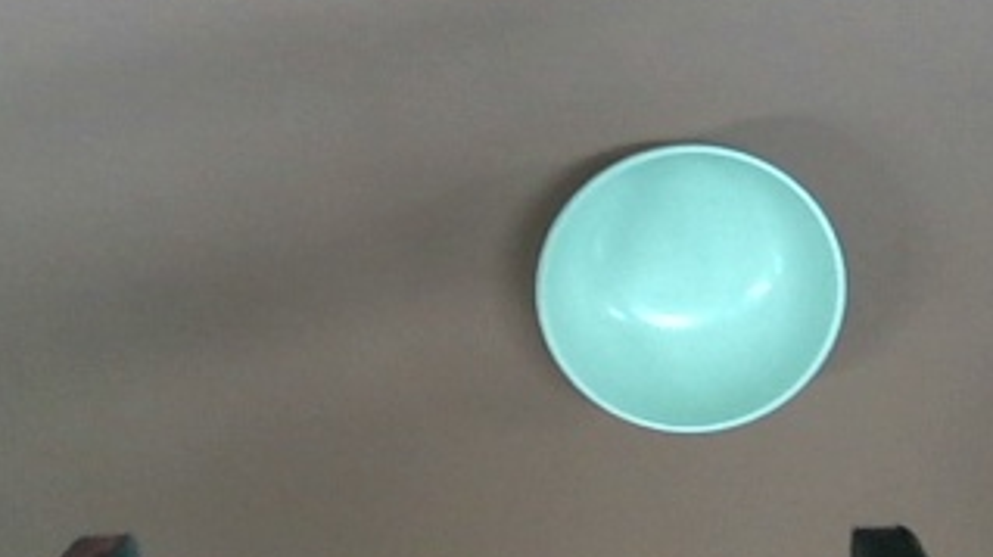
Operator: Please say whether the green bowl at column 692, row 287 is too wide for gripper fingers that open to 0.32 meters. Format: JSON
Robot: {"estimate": false}
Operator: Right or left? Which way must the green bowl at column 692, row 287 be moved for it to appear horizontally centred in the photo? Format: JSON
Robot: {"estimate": "left"}
